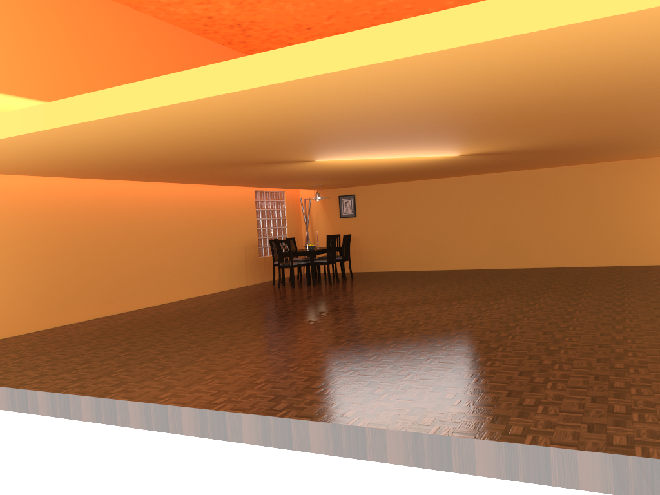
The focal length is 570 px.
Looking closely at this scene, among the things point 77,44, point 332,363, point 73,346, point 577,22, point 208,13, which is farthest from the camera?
point 208,13

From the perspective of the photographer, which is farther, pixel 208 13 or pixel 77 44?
pixel 208 13

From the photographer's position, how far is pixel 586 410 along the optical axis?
9.19ft

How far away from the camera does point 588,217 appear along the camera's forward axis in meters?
9.55

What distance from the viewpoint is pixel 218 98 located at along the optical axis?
3105 millimetres

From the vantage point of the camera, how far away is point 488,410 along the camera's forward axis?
2884 mm

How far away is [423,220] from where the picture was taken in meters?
10.8

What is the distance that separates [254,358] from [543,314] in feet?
9.33

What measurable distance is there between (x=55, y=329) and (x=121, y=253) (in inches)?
55.7

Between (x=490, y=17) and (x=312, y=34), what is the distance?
25.3ft

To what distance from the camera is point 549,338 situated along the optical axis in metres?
4.41

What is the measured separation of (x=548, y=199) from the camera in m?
9.81

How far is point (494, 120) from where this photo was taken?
4.44 meters

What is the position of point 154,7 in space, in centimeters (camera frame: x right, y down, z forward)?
(-246, -337, 802)

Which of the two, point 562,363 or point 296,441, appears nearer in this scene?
point 296,441

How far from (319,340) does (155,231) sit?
4.23 meters

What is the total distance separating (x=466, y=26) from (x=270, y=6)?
6.50m

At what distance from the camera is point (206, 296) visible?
897 cm

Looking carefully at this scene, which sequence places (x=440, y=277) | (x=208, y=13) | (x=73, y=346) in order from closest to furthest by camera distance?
(x=73, y=346) → (x=208, y=13) → (x=440, y=277)

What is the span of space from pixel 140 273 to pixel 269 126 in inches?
182

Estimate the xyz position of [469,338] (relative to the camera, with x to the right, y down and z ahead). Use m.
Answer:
(1.12, 0.73, 4.61)

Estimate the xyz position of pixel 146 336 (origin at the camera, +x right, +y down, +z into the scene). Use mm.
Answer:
(-1833, 886, 5714)

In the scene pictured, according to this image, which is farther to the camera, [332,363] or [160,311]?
[160,311]
